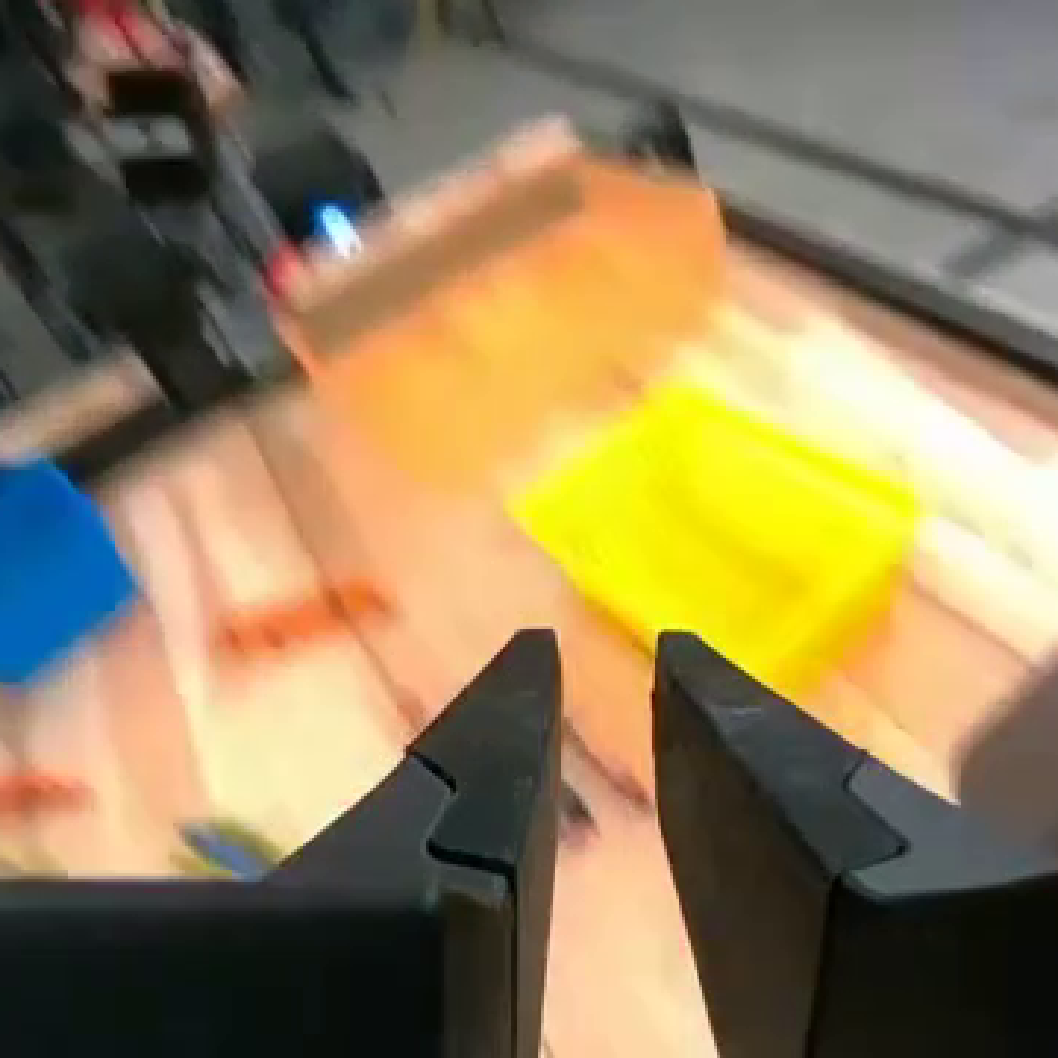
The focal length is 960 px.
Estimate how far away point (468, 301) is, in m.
0.67
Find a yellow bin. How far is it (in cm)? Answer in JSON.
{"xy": [724, 533], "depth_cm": 43.9}
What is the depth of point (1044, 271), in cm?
180.0
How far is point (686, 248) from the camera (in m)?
0.56
